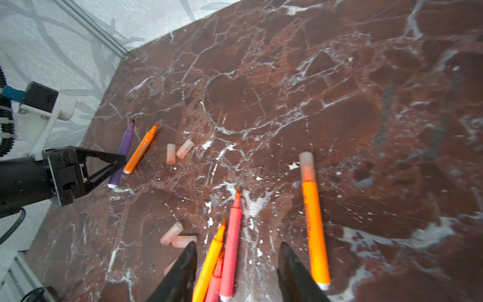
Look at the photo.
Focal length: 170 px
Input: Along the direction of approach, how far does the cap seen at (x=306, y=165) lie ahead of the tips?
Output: 117mm
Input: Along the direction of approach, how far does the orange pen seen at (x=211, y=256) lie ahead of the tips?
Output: 79mm
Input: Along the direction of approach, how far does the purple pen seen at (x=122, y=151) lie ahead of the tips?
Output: 217mm
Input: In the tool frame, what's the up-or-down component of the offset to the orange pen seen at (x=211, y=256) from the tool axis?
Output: 125mm down
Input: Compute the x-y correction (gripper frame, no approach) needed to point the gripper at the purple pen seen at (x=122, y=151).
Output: 201mm to the left, then 51mm down
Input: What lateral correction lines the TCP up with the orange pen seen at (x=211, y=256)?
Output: 29mm to the left
